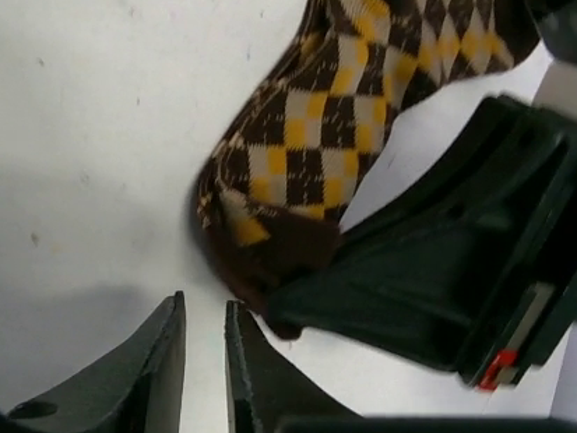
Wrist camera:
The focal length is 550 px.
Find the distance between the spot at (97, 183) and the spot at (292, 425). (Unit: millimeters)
It's about 151 mm.
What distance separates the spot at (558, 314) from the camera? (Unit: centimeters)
I'd say 20.1 cm.
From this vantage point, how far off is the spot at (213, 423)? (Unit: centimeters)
Roughly 22.9 cm from the viewpoint.
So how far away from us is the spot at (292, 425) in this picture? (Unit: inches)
Looks like 1.3 in.
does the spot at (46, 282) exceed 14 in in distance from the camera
no
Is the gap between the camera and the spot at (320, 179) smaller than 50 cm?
yes
